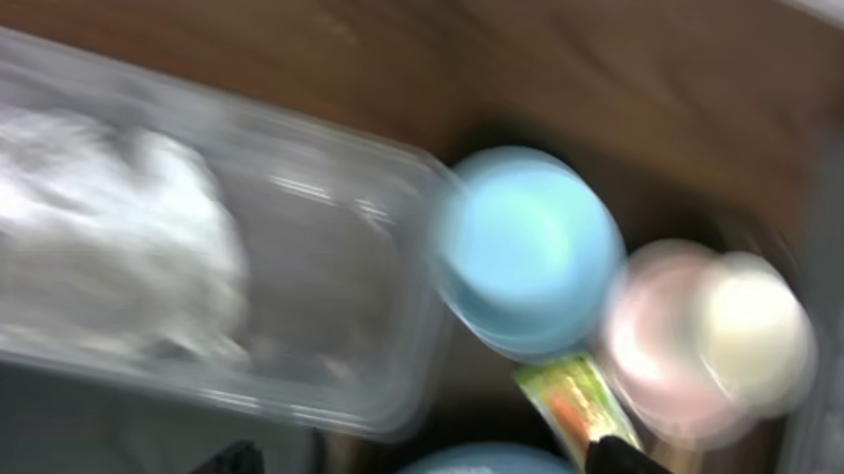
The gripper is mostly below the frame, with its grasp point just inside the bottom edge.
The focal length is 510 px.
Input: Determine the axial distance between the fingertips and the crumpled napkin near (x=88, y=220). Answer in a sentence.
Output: Counting only the direction the gripper points, the crumpled napkin near (x=88, y=220) is ahead of the jaw tips by 7.9 inches.
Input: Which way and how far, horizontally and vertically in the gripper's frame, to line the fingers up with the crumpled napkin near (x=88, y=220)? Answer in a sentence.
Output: The sideways and vertical offset from the gripper's axis to the crumpled napkin near (x=88, y=220) is 7.4 inches to the left and 0.8 inches down.
